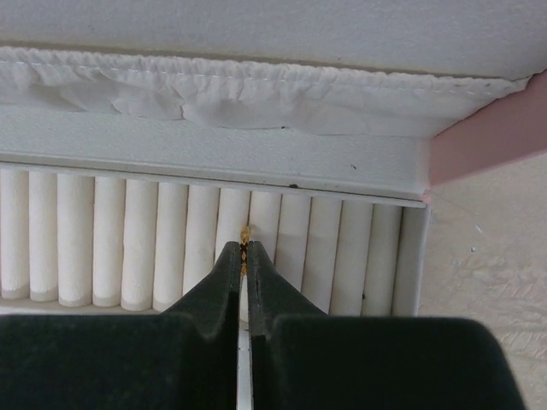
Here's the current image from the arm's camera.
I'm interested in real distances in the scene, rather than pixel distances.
Q1. What distance is there between the spot at [514, 64] and the spot at [414, 230]? Tell me briefly.
A1. About 7.5cm, straight-line.

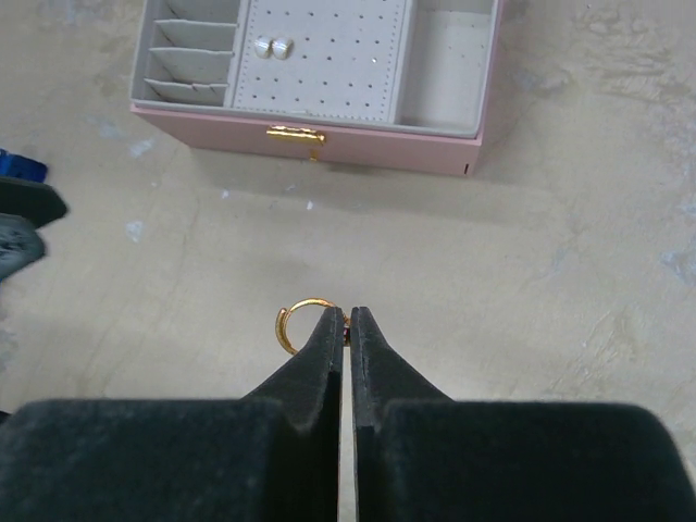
Q2. What distance is there between the spot at [282, 300] and the spot at [3, 397]? Tell me briefly.
A2. About 26.5cm, straight-line.

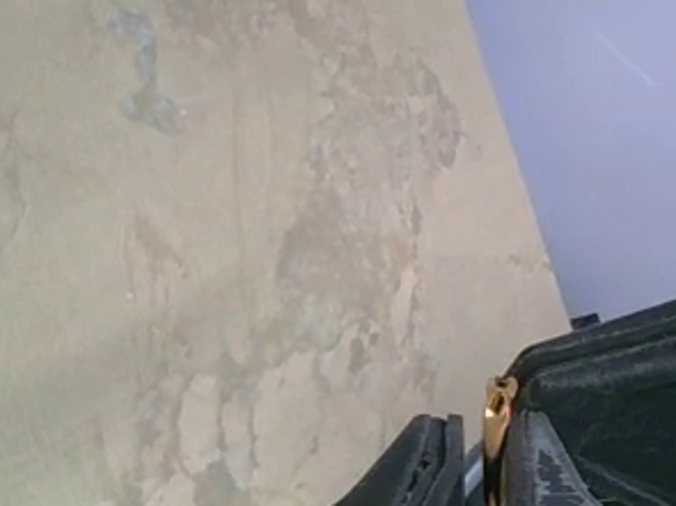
Q3. What distance is there between the spot at [232, 358] and the spot at [399, 381]? Tell me briefly.
A3. About 13.4cm, straight-line.

